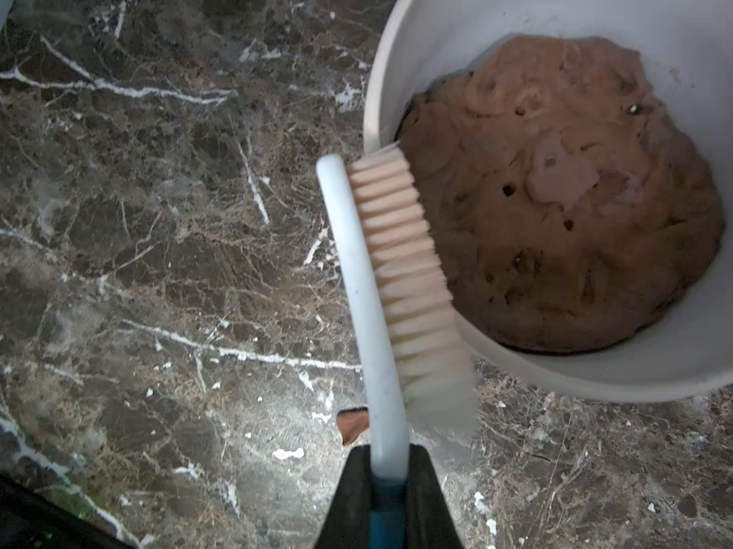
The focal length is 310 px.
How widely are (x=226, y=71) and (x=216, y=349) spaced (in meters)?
0.27

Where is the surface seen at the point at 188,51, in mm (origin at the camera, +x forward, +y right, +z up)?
(344, -187, 220)

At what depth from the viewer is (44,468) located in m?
0.32

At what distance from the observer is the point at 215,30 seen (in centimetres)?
34.2

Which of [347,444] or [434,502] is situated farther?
[347,444]

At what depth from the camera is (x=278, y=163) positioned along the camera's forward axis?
1.050 ft

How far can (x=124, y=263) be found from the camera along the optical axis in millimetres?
332

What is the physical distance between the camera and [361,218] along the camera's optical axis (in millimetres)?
97

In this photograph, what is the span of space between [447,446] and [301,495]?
0.14m

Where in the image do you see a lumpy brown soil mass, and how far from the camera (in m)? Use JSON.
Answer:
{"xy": [563, 200], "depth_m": 0.170}

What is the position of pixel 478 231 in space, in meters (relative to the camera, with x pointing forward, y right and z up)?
(0.178, 0.066, 0.023)

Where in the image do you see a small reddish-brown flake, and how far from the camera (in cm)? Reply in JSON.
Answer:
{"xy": [353, 424], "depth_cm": 28.3}

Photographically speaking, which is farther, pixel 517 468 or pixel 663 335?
pixel 517 468

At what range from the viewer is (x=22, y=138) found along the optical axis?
360mm

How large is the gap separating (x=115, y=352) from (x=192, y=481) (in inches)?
5.63

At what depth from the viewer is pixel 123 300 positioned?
0.33 metres

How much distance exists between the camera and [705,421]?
9.77 inches

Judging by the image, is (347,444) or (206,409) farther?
(206,409)

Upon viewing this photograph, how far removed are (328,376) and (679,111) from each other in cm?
31.3

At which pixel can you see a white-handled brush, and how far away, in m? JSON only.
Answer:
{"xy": [368, 294], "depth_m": 0.085}
